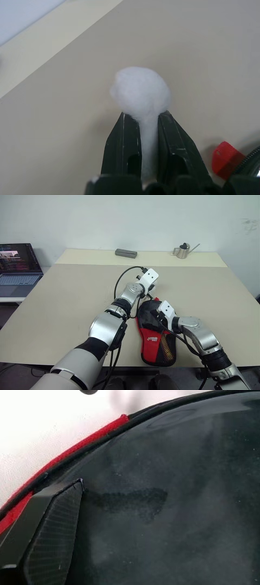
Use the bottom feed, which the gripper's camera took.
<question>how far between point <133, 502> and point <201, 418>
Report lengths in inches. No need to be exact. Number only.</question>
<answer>2</answer>
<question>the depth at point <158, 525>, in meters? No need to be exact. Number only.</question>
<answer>0.10</answer>
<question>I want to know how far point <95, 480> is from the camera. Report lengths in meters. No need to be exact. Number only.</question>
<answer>0.10</answer>
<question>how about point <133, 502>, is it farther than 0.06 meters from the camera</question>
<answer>yes</answer>
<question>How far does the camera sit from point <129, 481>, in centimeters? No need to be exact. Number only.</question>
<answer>10</answer>
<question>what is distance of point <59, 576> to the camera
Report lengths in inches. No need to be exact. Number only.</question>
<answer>3</answer>
